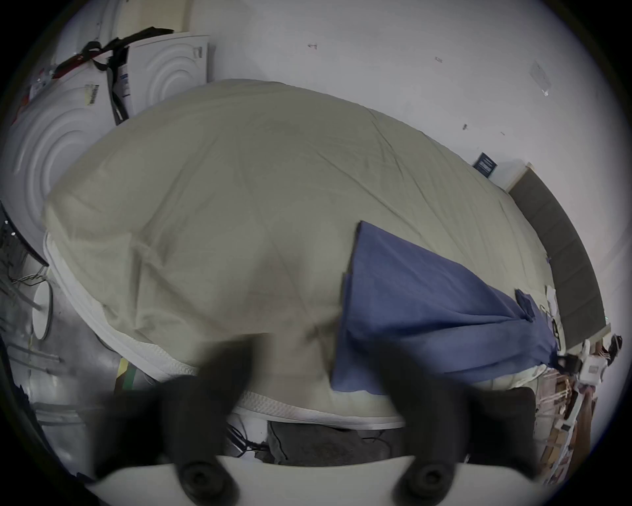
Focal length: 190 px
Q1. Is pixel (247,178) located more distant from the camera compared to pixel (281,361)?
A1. yes

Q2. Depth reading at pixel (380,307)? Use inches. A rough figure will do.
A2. 8

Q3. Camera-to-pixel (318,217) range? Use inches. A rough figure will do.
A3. 9

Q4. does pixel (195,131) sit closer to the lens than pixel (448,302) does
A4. no

